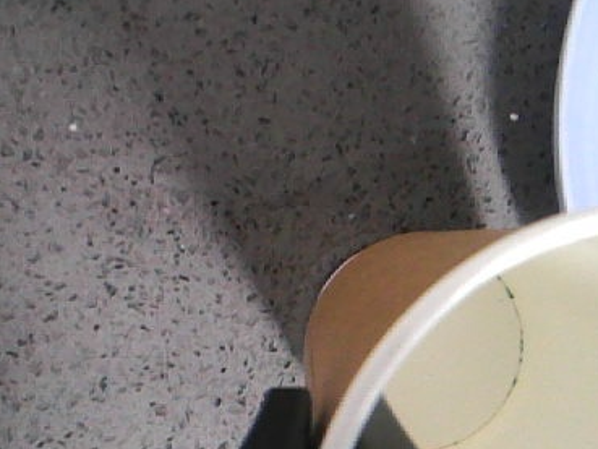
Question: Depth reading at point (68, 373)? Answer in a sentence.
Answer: In camera coordinates, point (68, 373) has a depth of 21.2 cm.

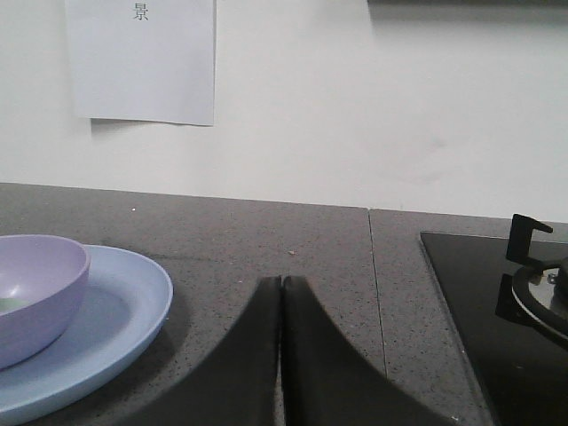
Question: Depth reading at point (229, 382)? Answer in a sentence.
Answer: In camera coordinates, point (229, 382) has a depth of 6.9 cm.

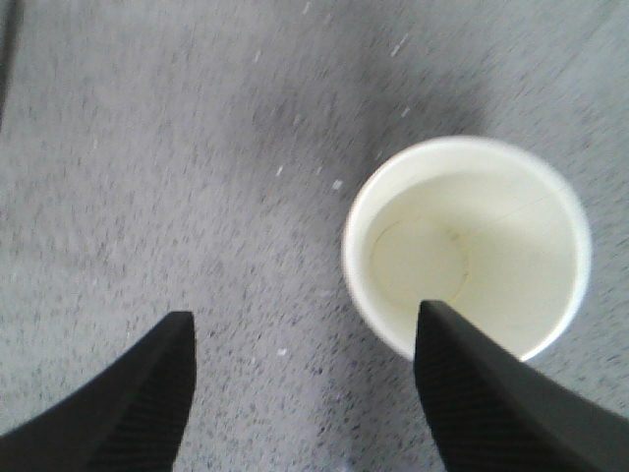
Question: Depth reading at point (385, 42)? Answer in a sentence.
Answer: In camera coordinates, point (385, 42) has a depth of 34.0 cm.

